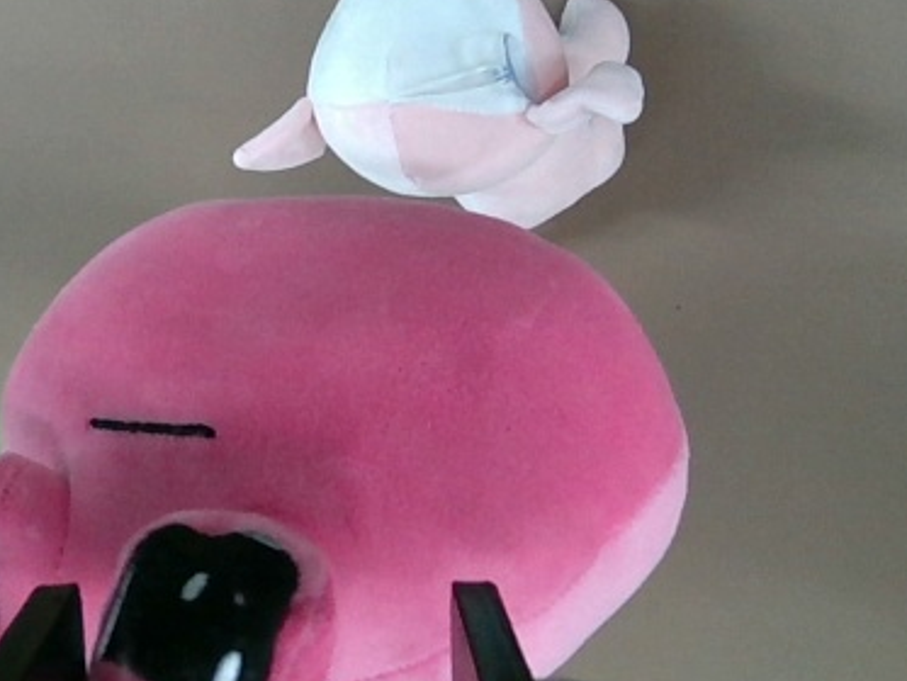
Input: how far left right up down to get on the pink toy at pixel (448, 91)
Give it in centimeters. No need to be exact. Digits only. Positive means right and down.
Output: [+6, -11]
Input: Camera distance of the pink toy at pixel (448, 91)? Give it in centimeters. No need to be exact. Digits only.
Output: 35
